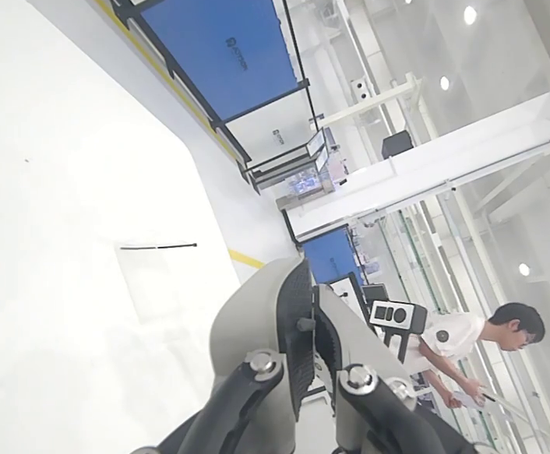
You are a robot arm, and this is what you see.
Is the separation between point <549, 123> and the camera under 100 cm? no
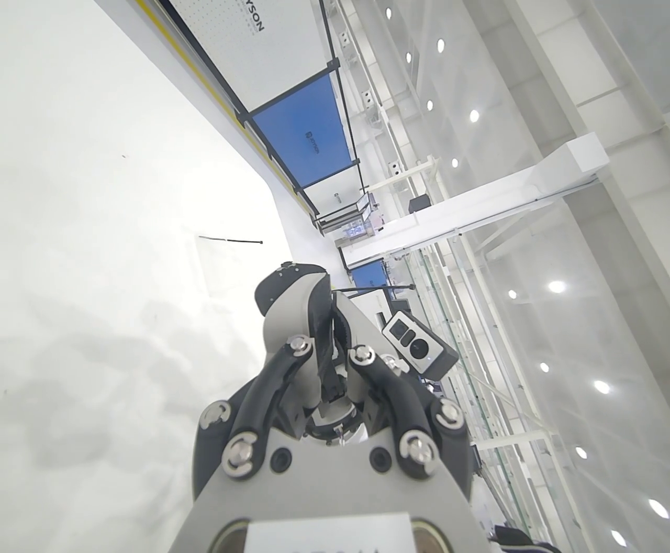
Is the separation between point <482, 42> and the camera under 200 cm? no
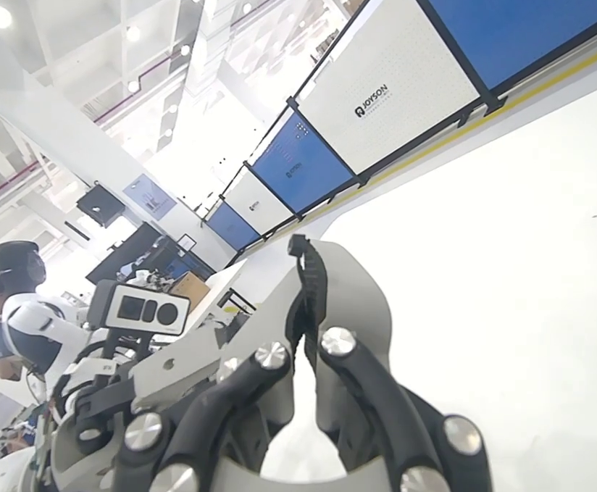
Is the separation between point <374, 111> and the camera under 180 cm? no
